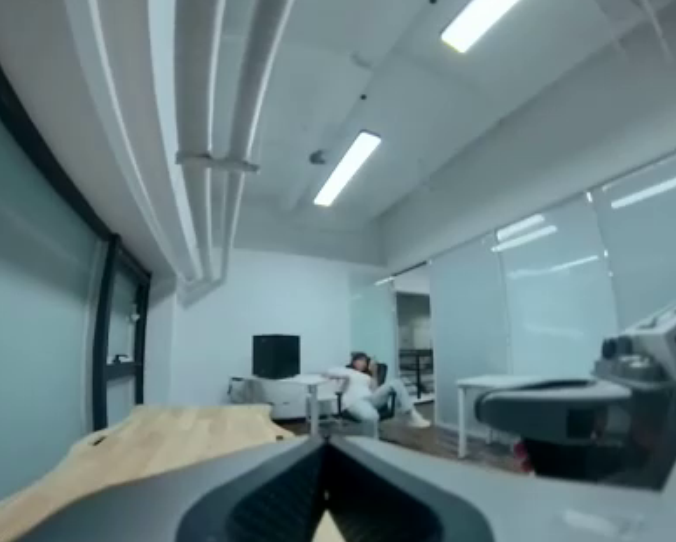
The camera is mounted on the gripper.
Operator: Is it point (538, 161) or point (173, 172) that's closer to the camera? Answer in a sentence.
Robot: Point (173, 172) is nearer.
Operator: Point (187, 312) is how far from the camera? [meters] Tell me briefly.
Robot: About 3.23 m from the camera.
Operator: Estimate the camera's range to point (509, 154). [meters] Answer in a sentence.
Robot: That's 2.79 m.
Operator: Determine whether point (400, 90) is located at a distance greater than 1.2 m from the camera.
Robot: Yes
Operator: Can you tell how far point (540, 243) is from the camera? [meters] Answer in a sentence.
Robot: I'd estimate 2.43 m.
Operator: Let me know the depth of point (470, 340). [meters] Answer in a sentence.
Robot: The depth is 3.04 m.
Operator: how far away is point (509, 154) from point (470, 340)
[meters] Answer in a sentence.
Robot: They're about 2.30 m apart.
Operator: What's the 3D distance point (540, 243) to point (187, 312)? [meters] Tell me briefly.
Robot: Approximately 4.34 m.
